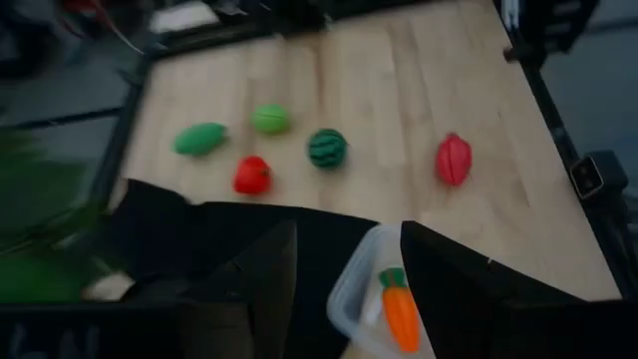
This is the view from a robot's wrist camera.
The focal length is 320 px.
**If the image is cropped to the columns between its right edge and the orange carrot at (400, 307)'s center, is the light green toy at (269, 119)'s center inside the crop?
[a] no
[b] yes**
a

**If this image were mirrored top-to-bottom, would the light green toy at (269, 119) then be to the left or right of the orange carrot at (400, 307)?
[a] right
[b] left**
b

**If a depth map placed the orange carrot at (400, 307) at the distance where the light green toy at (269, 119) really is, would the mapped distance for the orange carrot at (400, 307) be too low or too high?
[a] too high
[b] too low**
a

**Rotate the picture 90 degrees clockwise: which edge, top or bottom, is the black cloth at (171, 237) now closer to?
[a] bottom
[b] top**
b

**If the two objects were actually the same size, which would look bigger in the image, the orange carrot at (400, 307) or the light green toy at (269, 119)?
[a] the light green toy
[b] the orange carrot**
b

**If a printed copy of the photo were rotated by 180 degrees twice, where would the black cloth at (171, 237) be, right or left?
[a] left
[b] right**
a

